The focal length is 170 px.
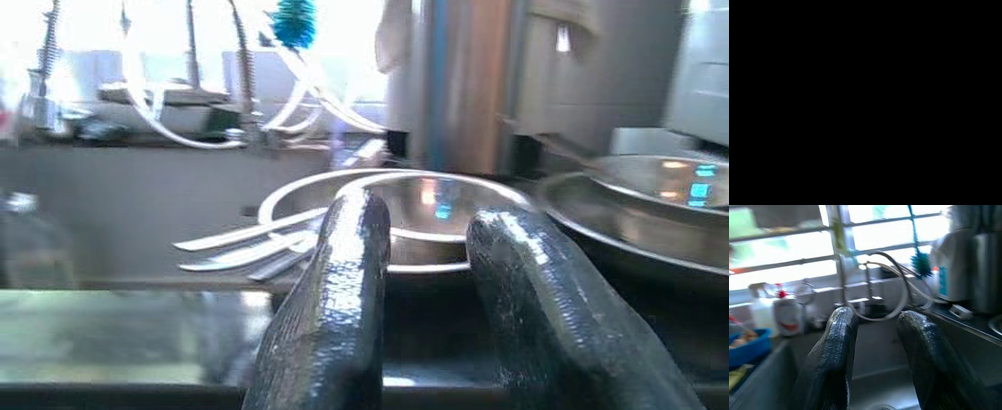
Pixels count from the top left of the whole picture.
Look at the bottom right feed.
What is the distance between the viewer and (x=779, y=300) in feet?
1.92

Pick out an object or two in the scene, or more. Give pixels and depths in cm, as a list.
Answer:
- tap (870, 290): 64.0 cm

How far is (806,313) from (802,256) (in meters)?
0.22

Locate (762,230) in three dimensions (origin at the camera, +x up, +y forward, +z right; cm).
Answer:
(28.0, 61.3, -37.4)

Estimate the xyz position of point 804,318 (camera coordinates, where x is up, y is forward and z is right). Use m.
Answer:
(-0.039, 0.631, -0.225)

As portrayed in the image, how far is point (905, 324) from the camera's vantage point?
9.4cm

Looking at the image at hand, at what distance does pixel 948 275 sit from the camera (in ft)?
1.92

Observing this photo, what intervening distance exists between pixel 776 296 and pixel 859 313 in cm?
29.9

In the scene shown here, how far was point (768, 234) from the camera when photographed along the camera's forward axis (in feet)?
2.03

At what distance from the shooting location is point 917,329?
0.08 metres

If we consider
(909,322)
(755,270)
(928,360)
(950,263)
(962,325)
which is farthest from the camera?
(755,270)

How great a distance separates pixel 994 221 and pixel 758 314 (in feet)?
2.62

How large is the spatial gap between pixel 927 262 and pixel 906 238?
220 mm

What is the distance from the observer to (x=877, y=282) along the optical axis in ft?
2.23

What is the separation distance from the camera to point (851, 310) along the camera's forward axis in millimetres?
96

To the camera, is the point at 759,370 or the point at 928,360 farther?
the point at 759,370

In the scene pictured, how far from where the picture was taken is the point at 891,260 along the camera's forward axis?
560 mm

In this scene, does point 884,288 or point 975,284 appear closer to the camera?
point 975,284
